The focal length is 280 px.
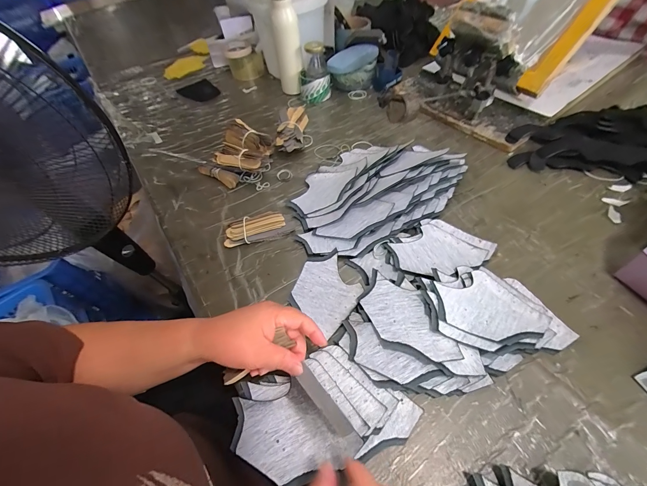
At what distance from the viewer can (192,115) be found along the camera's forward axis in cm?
75.0

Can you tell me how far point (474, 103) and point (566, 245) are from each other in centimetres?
34.0

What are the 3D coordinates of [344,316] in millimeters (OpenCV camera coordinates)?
(30, 102, 394)

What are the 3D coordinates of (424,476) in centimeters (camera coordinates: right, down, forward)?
(10.4, 24.0, 29.1)

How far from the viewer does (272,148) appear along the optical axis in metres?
0.609

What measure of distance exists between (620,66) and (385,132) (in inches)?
23.14

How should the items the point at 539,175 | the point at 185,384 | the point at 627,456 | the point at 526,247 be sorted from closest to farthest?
the point at 627,456
the point at 185,384
the point at 526,247
the point at 539,175

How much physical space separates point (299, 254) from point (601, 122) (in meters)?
0.631

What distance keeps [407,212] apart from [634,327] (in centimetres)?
31.9

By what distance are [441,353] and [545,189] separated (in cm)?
39.4

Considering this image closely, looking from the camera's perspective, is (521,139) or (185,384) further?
(521,139)

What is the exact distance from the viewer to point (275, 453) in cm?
29.9

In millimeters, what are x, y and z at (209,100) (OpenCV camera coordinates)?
(-319, -399, 792)

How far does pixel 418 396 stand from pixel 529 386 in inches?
5.08

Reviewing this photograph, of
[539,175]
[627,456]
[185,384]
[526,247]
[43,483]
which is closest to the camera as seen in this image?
[43,483]

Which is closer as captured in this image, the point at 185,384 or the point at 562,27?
the point at 185,384

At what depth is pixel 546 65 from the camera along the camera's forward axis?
1.746 ft

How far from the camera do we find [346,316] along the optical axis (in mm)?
394

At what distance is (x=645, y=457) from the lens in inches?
11.11

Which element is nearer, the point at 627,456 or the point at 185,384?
the point at 627,456

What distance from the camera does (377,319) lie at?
0.370 metres

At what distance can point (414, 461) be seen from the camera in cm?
29.9

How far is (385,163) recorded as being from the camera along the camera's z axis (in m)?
0.533
